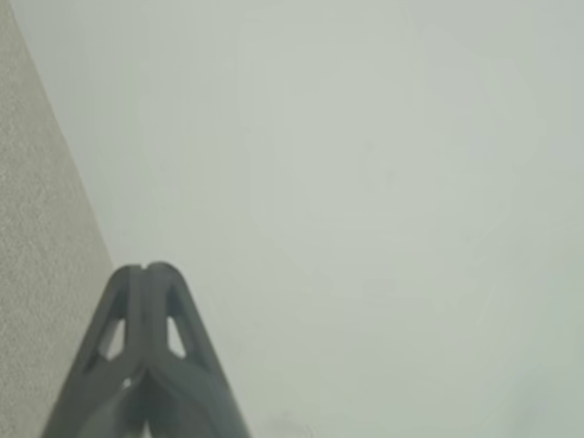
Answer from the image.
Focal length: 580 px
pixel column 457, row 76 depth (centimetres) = 65.1
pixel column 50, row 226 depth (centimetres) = 31.3
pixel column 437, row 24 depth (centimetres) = 61.9
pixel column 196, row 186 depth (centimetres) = 68.3
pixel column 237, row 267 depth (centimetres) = 74.8
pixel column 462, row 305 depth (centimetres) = 80.8
